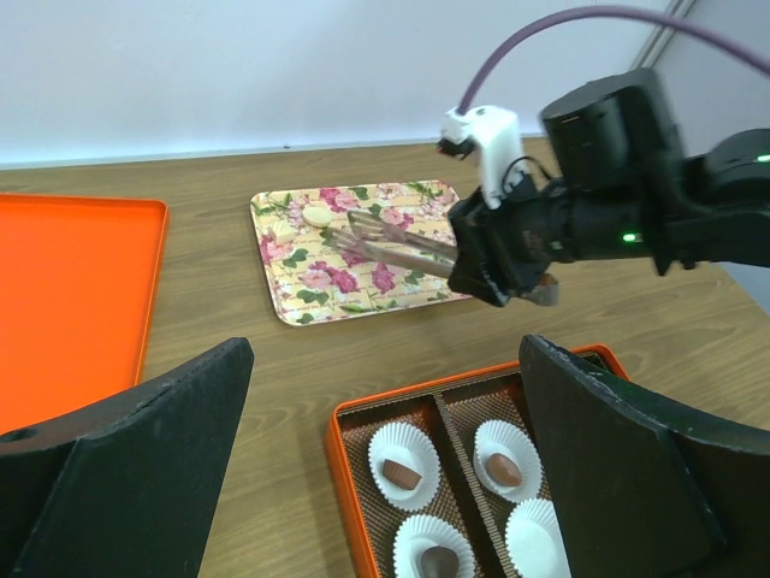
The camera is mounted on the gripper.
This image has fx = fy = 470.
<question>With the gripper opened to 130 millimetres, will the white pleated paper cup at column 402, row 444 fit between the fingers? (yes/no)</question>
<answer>Yes.</answer>
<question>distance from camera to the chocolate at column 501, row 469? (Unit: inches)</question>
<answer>Approximately 18 inches.</answer>
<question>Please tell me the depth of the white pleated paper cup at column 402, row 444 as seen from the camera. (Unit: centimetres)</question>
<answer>Approximately 45 centimetres.</answer>
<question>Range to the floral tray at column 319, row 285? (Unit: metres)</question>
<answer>Approximately 0.56 metres.</answer>
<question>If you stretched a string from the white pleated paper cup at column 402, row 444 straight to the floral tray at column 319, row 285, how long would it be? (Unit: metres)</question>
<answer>Approximately 0.21 metres.</answer>
